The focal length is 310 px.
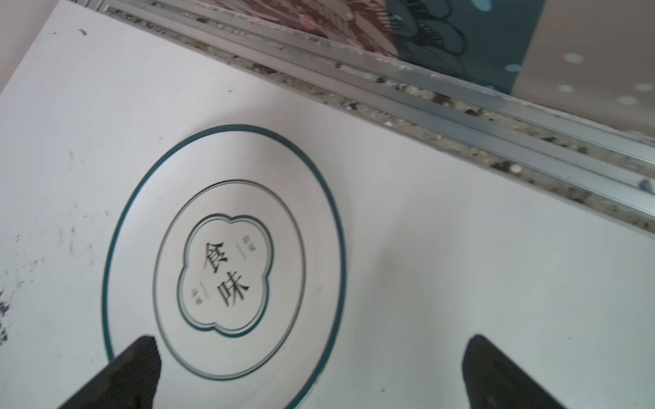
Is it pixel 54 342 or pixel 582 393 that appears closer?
pixel 582 393

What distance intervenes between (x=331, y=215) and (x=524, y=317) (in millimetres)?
109

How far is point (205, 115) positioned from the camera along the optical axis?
24.9 cm

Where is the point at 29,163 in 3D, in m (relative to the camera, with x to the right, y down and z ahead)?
(-0.313, -0.041, 0.310)

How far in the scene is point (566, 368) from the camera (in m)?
0.154

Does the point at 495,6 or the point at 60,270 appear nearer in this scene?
the point at 495,6

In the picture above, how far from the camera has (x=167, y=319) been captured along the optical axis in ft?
0.731

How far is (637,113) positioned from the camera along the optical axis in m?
0.179

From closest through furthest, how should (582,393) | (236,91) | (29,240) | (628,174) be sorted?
(582,393), (628,174), (236,91), (29,240)

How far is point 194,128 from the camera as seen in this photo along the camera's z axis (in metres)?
0.250

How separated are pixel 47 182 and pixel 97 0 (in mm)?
238

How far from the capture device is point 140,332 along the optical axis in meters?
0.227

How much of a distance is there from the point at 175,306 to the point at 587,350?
23.3cm

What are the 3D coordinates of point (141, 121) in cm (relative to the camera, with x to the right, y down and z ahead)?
(-16.9, -7.1, 27.1)

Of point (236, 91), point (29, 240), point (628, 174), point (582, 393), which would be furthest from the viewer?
point (29, 240)

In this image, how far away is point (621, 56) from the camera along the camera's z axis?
15.2 cm

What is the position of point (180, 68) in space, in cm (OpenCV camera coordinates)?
(-13.4, -11.6, 26.9)

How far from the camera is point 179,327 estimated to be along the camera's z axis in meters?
0.219

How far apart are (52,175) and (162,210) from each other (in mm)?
154

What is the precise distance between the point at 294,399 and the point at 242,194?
12.1cm

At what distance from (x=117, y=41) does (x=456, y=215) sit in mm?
361

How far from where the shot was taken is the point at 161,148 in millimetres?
257

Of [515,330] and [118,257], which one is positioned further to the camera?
[118,257]
